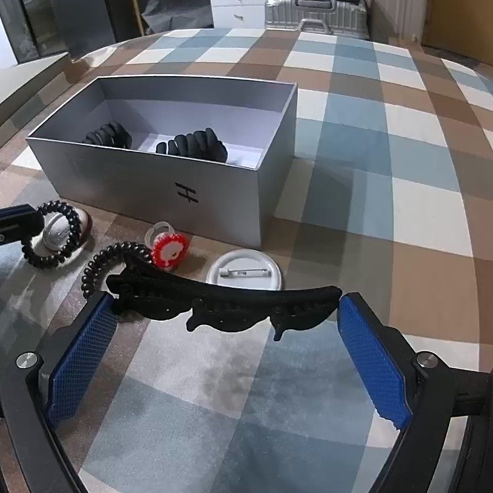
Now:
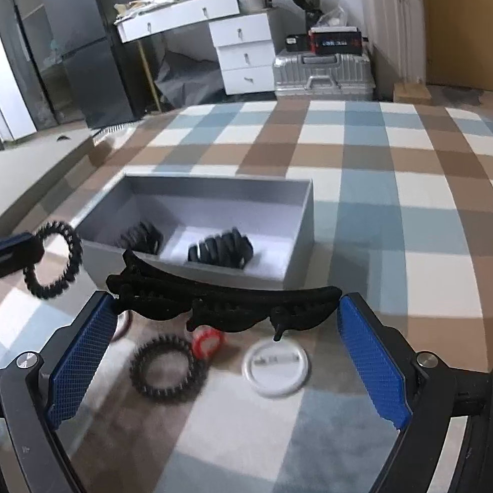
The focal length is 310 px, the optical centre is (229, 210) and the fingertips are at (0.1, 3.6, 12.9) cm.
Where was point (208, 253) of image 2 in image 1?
[177, 150]
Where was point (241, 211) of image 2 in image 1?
[217, 115]
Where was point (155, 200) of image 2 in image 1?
[127, 105]
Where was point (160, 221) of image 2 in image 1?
[130, 125]
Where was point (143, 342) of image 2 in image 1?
[99, 250]
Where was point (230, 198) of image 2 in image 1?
[207, 101]
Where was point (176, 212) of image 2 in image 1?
[148, 116]
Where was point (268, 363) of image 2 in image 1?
[236, 276]
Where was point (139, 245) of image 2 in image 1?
[105, 144]
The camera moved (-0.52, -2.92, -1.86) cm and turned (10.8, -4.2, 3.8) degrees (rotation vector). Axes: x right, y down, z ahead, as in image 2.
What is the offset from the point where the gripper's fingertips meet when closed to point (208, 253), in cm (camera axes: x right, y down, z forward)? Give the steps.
In image 1: (177, 150)
Lens distortion: small
Corrected for the turn = (177, 150) rotated by (-10.8, 4.2, -3.8) degrees = (199, 212)
Disparity in y = 212 - 253 = -41 px
Pixels from centre = 212 - 210 = 2 px
Depth = (focal length × move down - pixels from centre × move ahead) / disparity = (310 × (-2.92) - 2 × (-1.86)) / (-41) = (-905.2 - (-3.72)) / (-41) = -901.48 / (-41) = 22.0 cm
Right of the camera = (x - centre x) × depth / focal length = (208 - 229) × 22.0 / 310 = -1.5 cm
Down from the camera = (y - centre y) × depth / focal length = (253 - 210) × 22.0 / 310 = 3.1 cm
From the fingertips = (right, down, depth) - fingertips = (-1.5, 3.1, 22.0) - (0.1, 3.6, 12.9) = (-1.6, -0.5, 9.1) cm
Would closing now pinch that exact spot? no
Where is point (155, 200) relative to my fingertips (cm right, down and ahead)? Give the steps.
In image 1: (127, 105)
Lens distortion: too large to triangulate
Depth by eye ≈ 30.0 cm
Right of the camera ≈ -7.3 cm
Down from the camera ≈ -0.9 cm
From the fingertips = (right, down, depth) - fingertips = (-7.3, -0.9, 30.0) - (0.1, 3.6, 12.9) = (-7.4, -4.5, 17.1) cm
Would closing now pinch that exact spot? no
